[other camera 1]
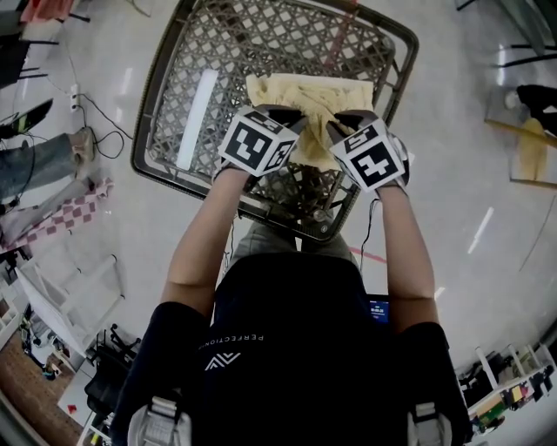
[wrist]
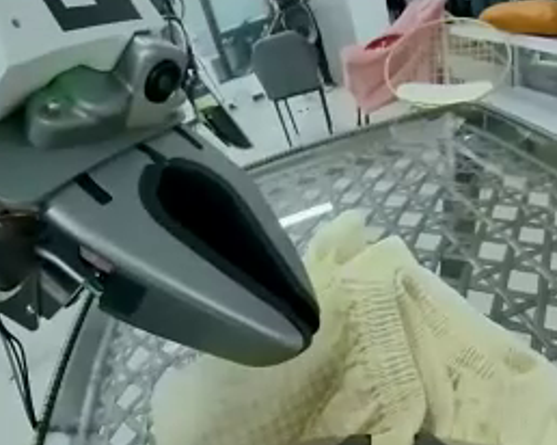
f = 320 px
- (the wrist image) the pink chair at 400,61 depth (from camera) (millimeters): 1802
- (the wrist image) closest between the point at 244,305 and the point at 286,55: point at 244,305
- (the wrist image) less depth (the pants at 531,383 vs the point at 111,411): pants at 531,383
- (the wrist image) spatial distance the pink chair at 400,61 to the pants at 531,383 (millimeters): 2058
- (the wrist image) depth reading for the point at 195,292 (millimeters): 110
